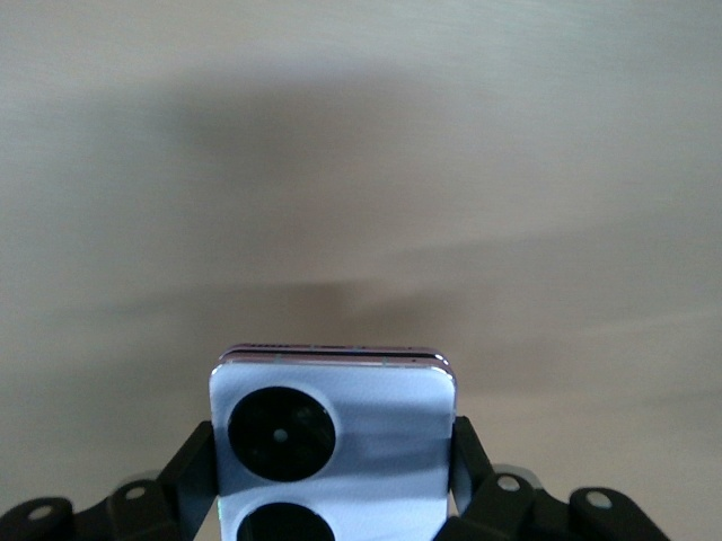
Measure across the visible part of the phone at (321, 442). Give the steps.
Actual size ≈ 7.1 cm
Edges: (216, 442), (449, 442)
Size in pixels = 449 - 216 = 233 px
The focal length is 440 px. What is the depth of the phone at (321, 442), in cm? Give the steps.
Distance = focal length · actual size / size in pixels = 440 · 7.1 / 233 = 13.4 cm
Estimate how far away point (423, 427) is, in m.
0.129
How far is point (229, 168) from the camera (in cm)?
18.8
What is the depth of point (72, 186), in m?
0.192
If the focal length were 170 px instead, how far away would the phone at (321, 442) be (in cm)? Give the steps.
Distance = focal length · actual size / size in pixels = 170 · 7.1 / 233 = 5.2 cm
